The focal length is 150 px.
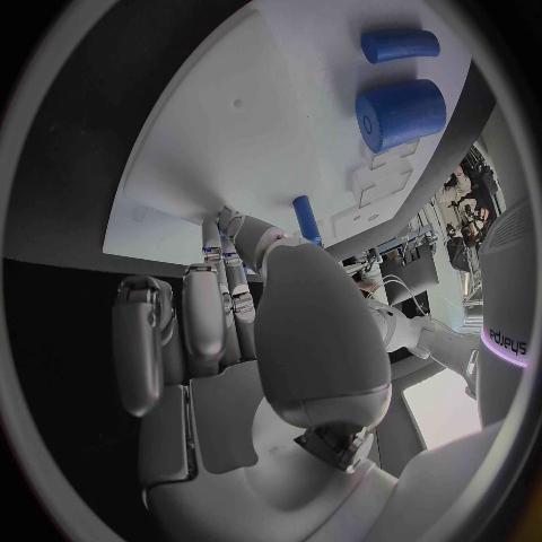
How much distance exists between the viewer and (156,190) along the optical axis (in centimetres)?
8.4

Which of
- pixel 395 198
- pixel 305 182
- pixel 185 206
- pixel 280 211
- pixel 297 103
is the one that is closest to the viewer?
pixel 297 103

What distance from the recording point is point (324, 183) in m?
0.141

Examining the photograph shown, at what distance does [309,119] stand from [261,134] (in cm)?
3.3

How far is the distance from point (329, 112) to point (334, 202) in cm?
11.8

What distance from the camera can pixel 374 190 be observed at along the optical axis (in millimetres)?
132

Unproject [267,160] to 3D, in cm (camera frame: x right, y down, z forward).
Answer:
(0.0, -6.4, 10.1)

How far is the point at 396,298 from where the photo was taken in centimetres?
109.2

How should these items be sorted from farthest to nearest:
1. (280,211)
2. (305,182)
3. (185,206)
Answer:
(280,211), (305,182), (185,206)

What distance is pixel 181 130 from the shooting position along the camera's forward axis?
0.199 ft

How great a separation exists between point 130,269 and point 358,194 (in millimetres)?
331

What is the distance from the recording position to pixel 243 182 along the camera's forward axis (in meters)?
0.111

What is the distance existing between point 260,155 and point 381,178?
0.125m

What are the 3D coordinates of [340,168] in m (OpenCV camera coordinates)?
(0.072, -0.079, 0.125)

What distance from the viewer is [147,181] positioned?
0.075 metres

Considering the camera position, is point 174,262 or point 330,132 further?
point 174,262

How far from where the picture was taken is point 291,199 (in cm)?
15.2

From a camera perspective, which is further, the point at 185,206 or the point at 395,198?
the point at 395,198

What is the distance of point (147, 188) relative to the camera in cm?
7.9

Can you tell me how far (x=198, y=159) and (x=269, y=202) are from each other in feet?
0.258

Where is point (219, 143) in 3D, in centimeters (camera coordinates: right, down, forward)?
(-2.8, -6.1, 7.7)

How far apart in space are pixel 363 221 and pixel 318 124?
8.85 inches

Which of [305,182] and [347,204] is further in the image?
[347,204]
